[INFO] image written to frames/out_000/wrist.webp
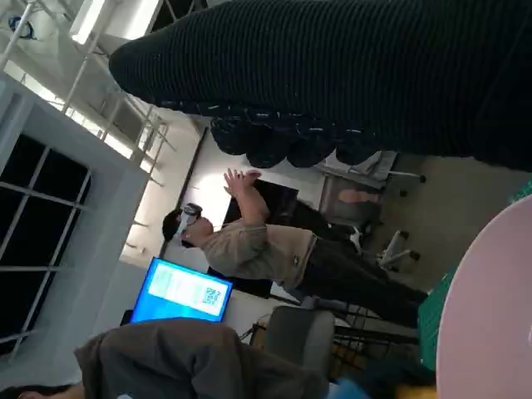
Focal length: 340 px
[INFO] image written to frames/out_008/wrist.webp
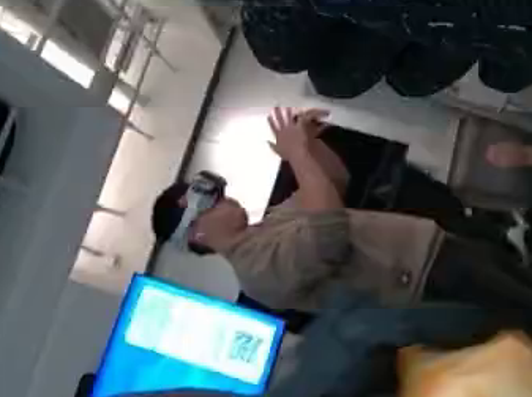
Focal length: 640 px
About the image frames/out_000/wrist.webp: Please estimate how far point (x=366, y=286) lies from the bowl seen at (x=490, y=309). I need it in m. Just about 1.47 m.
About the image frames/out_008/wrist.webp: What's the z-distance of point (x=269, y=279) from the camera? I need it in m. Close to 1.49 m.
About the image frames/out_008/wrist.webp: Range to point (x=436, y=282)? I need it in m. The camera is 1.41 m from point (x=436, y=282).
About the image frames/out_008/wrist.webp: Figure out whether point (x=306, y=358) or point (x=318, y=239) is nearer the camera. Pretty sure it's point (x=306, y=358).
